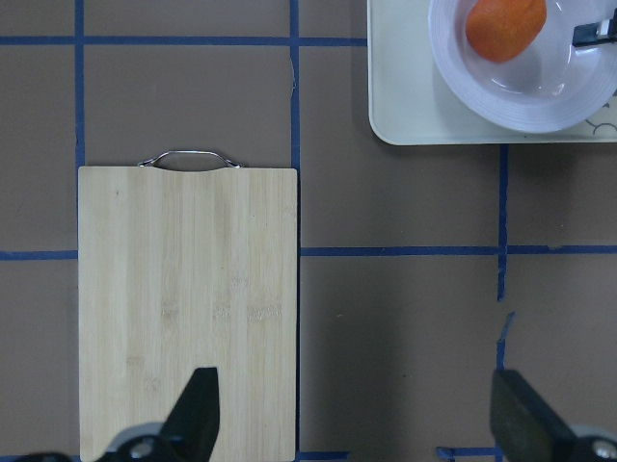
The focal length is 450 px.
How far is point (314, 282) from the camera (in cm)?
51.1
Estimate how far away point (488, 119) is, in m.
0.48
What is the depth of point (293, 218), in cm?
50.1
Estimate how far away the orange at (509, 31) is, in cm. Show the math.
True span ≈ 7.1 cm
Edges: (466, 31), (539, 31)
Span in pixels = 539 - 466 = 73 px
Depth = focal length * true span / span in pixels = 450 * 7.1 / 73 = 43.8 cm
